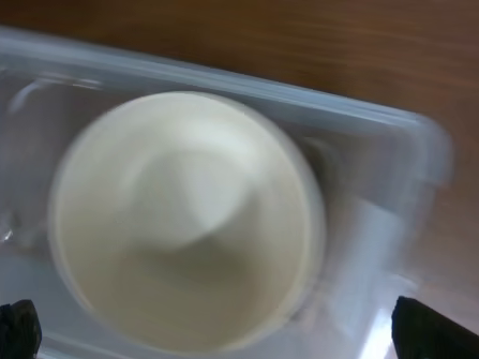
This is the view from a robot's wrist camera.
axial distance tip to the container at column 1, row 90 = 0.234 m
left-right and up-down from the gripper axis to the container at column 1, row 90 = left 0.179 m; up 0.027 m
